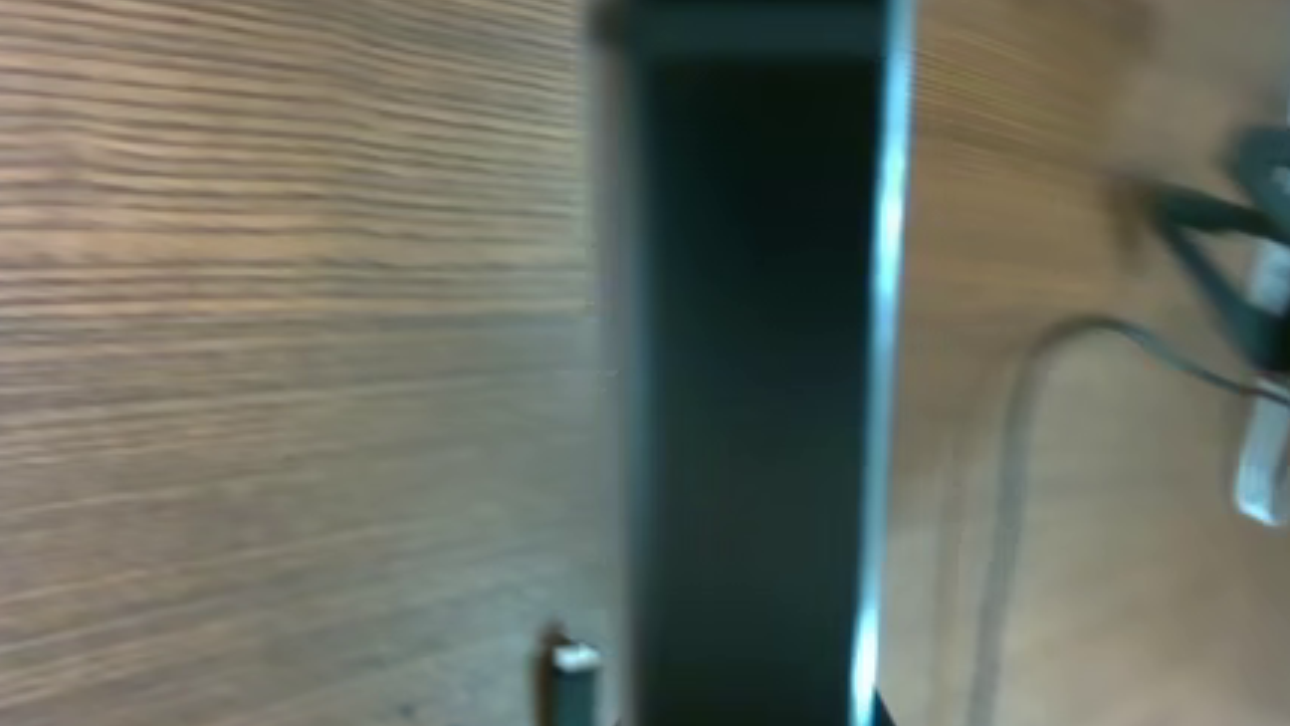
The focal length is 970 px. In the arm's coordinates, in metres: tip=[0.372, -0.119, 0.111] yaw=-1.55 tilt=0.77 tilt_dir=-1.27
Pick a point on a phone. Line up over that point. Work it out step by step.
Phone: at (748, 303)
Going straight down, the gripper lands at: (307, 388)
Offset right in the image ≈ -0.022 m (measured in the arm's xy plane; from this camera angle, the point appears right of the landing spot)
Offset up in the image ≈ 0.044 m
Image right, in the arm's axes = (cos(yaw), sin(yaw)) = (cos(-1.55), sin(-1.55)) = (0.021, -1.000)
Image up, in the arm's axes = (-sin(yaw), cos(yaw)) = (1.000, 0.021)
Move = offset right × image right + offset up × image up = -0.022 × (0.021, -1.000) + 0.044 × (1.000, 0.021) = (0.044, 0.023) m
Goal = tip + move = (0.372, -0.119) + (0.044, 0.023) = (0.416, -0.096) m
Length of the move = √(0.044² + 0.023²) = 0.050 m
Lined up before moving (within 0.02 m)? 0.050 ≥ 0.02, so no
